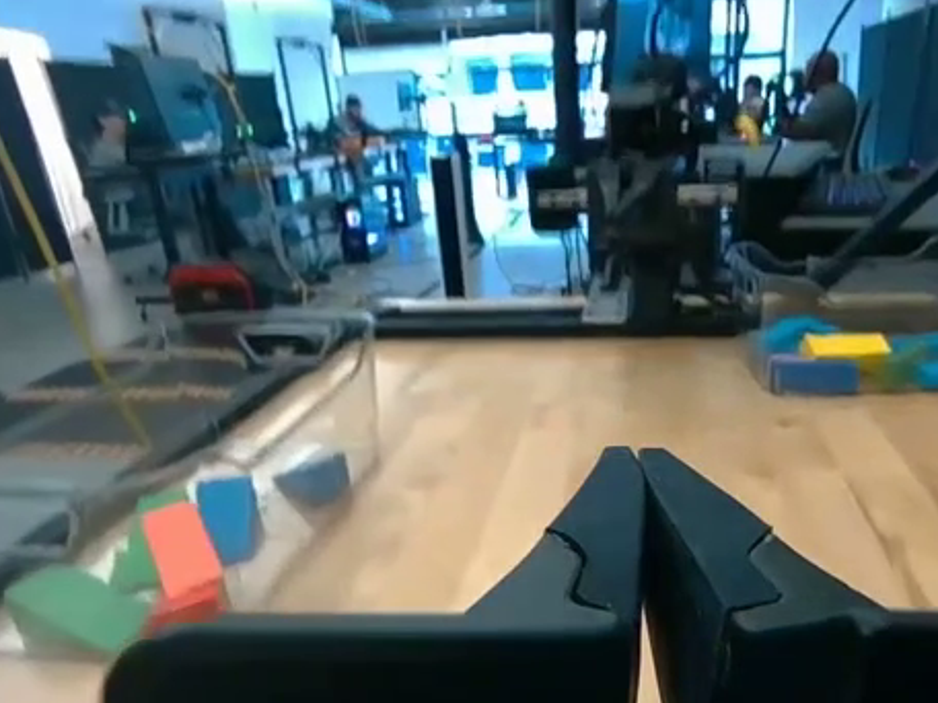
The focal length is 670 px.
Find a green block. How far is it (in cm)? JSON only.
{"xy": [73, 613], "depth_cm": 33.9}
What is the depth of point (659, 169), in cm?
53.2
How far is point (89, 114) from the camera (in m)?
4.069
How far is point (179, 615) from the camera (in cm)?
32.6
